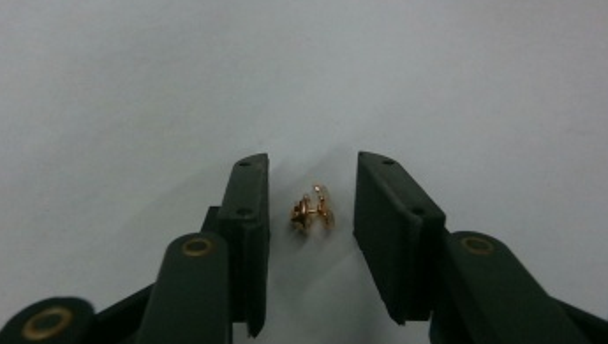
The point at <330, 13> closer than 73 millimeters to the lens?
Options: Yes | No
No
How far does the camera sit from the small gold metal earring at <311, 210>?
Options: 112 millimeters | 23 millimeters | 51 millimeters | 247 millimeters
112 millimeters
How far off is the point at <13, 83> from whoever took this picture?
Options: 60 millimeters | 232 millimeters | 118 millimeters
118 millimeters
How far is the point at <415, 4> away from the small gold metal earring at <311, 210>?
Options: 79 millimeters | 50 millimeters
79 millimeters
